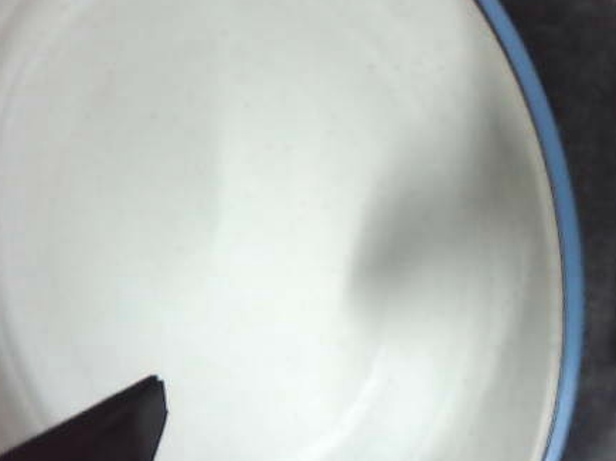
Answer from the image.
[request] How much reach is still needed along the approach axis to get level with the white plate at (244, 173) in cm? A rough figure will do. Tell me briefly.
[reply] That'd be 6 centimeters.
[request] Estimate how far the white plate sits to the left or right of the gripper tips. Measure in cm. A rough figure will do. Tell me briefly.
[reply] It's 4 centimeters left.
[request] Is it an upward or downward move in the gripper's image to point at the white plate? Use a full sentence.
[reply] It has to go up to point at the white plate.
